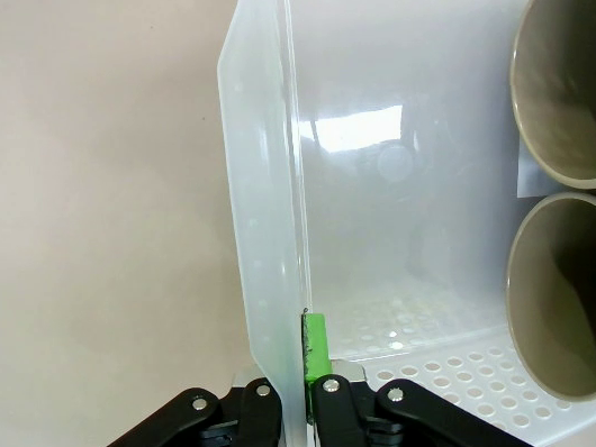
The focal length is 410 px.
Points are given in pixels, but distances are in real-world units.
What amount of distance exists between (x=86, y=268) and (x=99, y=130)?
7.9cm

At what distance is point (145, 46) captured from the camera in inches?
6.85

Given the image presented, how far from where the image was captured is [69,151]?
0.623 ft

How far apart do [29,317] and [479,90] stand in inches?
11.58

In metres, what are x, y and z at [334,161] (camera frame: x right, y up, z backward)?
(0.017, 0.029, -0.185)

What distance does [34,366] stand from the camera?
0.234m

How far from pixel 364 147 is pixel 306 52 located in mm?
51

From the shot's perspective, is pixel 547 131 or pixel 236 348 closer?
pixel 547 131

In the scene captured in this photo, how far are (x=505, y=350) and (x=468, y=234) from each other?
69mm

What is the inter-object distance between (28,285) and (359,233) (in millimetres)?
203

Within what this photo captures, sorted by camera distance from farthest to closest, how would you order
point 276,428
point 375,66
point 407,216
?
point 407,216 > point 375,66 > point 276,428

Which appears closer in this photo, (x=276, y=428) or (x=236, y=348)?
(x=276, y=428)

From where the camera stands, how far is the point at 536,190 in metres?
0.193

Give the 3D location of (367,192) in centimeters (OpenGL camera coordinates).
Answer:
(3.3, 1.5, -19.0)

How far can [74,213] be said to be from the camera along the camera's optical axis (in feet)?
0.657

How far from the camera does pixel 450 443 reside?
7.9 centimetres

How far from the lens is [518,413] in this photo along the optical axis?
0.159 m

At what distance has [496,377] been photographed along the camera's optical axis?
7.17 inches

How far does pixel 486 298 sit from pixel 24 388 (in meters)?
0.322

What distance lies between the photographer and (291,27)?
0.552ft

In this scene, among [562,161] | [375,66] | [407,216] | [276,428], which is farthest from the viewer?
[407,216]

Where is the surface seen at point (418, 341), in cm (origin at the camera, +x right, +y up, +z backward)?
(6.5, -6.3, -20.6)
